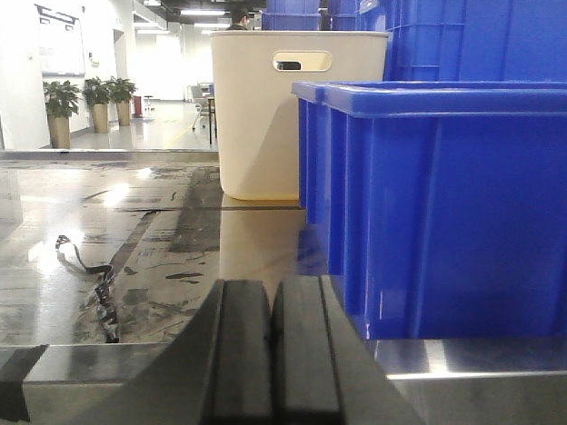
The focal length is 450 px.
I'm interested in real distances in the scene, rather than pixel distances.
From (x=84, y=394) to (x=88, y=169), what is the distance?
0.665 metres

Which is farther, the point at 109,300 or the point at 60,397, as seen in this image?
the point at 109,300

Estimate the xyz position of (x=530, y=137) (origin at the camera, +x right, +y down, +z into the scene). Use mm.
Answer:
(141, -43, 261)

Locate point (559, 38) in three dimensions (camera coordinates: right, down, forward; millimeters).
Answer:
(381, -241, 624)

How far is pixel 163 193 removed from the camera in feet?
2.144

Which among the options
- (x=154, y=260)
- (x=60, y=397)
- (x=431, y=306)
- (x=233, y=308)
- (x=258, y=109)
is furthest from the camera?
(x=258, y=109)

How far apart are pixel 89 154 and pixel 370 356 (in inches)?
36.91

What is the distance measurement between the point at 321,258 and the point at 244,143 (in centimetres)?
23.0

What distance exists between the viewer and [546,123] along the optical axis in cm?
25.8

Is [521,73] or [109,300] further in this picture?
[521,73]

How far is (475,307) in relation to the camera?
0.292 metres

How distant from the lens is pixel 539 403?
0.258m

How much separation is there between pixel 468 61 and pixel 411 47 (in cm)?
8.2

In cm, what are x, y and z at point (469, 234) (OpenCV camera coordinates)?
(11.3, 1.3, 27.7)

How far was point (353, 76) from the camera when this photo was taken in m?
0.590

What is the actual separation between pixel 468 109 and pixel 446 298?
11.8 centimetres

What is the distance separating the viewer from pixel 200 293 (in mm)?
369

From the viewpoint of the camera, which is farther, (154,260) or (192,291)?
(154,260)

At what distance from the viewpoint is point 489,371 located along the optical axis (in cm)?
25.5

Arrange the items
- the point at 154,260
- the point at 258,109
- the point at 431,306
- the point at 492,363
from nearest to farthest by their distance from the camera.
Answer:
1. the point at 492,363
2. the point at 431,306
3. the point at 154,260
4. the point at 258,109

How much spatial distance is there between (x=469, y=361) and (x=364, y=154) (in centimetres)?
13.3

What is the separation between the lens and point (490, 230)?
27.8cm

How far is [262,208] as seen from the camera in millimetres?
585
